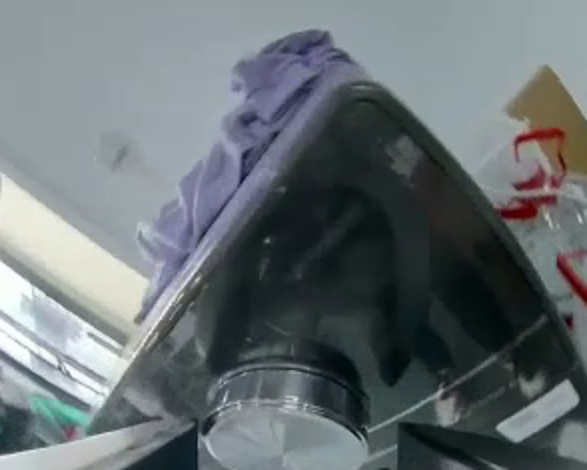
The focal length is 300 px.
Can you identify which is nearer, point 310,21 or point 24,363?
point 310,21

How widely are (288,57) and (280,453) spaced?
34.7cm

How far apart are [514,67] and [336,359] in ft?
2.870

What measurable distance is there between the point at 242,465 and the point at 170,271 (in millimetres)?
388

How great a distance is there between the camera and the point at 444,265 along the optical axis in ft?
0.250

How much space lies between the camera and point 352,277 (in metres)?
0.080

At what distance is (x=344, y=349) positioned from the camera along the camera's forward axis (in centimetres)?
9.0

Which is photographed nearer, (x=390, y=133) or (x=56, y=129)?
(x=390, y=133)

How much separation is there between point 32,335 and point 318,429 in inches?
113.45

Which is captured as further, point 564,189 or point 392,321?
point 564,189

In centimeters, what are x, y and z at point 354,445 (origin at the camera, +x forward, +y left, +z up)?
(8.1, -2.0, -6.7)

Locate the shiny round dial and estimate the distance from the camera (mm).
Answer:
(286, 433), 82 mm

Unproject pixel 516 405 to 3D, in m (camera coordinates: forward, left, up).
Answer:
(0.093, -0.091, -0.066)

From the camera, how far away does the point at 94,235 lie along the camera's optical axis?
981mm

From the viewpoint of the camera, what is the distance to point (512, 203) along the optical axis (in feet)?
1.441

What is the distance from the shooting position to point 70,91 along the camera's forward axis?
2.428 feet

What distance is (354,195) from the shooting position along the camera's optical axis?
71mm

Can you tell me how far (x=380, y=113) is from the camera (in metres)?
0.067
